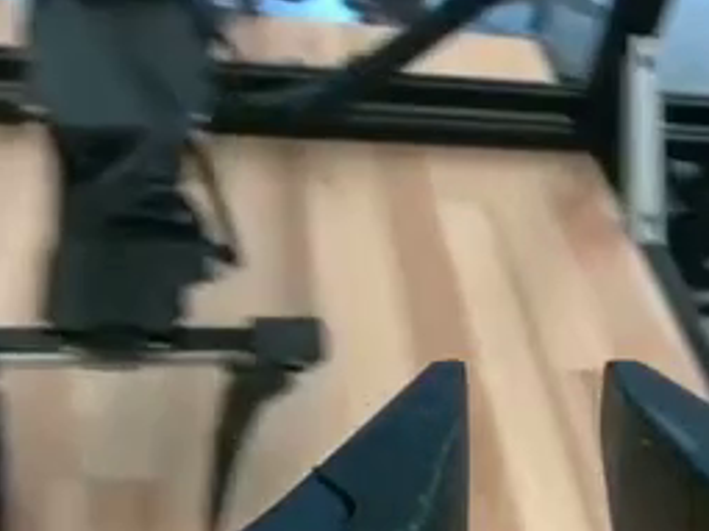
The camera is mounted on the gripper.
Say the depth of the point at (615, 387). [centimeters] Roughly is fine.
Somewhere near 10 centimeters.
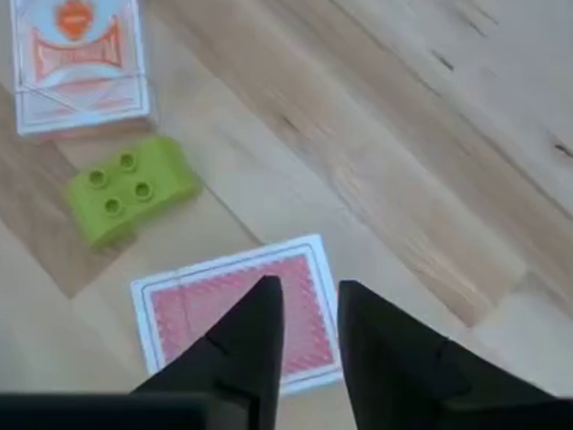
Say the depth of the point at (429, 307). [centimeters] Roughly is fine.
Somewhere near 24 centimeters.
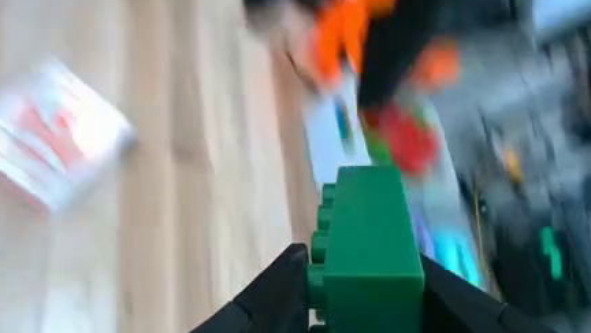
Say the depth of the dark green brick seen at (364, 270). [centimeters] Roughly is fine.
Somewhere near 8 centimeters.
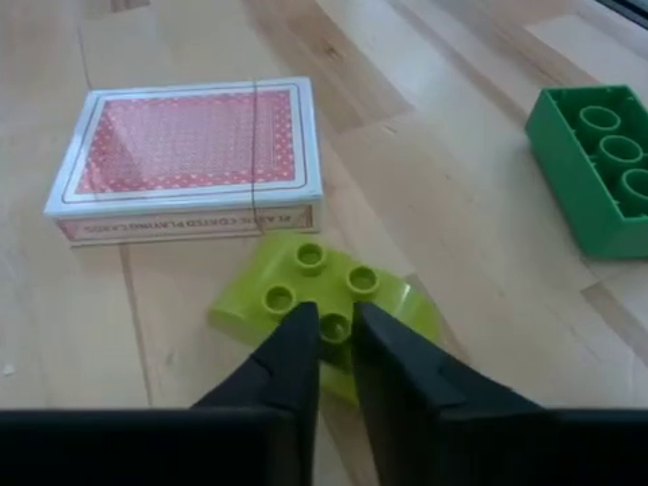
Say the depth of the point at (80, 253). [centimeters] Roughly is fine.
Somewhere near 15 centimeters.
